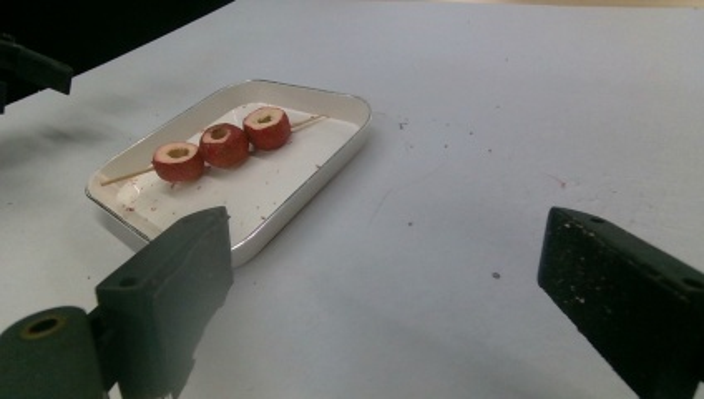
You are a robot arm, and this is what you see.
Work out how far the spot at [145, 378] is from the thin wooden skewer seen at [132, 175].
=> About 9.1 inches apart.
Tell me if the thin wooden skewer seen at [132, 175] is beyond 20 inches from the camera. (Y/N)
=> N.
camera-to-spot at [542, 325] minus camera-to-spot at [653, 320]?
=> By about 2.6 inches.
